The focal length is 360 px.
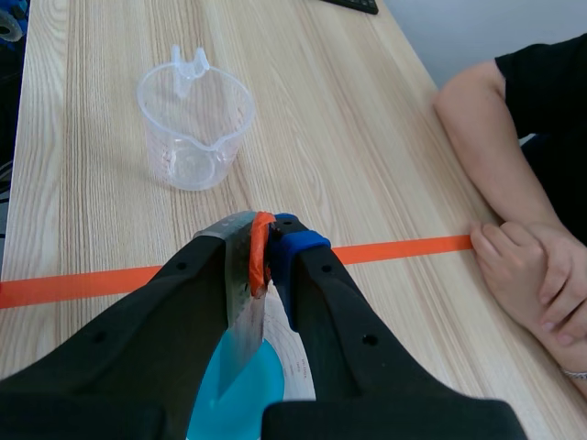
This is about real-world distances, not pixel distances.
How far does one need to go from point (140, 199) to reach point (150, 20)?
0.276 metres

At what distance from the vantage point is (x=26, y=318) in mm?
247

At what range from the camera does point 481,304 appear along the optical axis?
402 mm

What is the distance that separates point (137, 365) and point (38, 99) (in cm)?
37.8

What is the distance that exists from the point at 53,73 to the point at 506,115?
559mm

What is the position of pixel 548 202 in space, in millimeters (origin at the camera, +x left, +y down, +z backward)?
(-310, -20, -442)

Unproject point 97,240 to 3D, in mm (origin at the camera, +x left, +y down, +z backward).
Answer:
(165, 19, -292)

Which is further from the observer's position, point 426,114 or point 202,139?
point 426,114

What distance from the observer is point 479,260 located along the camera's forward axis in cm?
42.6

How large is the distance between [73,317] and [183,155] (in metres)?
0.144

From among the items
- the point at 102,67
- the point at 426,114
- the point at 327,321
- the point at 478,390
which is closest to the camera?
the point at 327,321

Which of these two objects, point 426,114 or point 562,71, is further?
point 426,114

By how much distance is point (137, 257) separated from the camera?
29.6 cm

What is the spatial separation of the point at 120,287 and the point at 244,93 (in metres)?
0.192

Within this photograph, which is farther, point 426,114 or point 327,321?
point 426,114

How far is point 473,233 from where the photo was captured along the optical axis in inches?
17.26

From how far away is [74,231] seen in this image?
0.289 meters

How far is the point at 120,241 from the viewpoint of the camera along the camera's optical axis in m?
0.298

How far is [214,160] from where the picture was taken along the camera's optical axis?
0.294m

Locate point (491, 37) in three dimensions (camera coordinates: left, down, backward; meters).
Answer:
(-0.394, -0.371, -0.727)

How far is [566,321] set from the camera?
0.368m

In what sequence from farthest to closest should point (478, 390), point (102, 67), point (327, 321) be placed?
point (102, 67)
point (478, 390)
point (327, 321)

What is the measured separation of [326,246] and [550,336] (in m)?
0.396
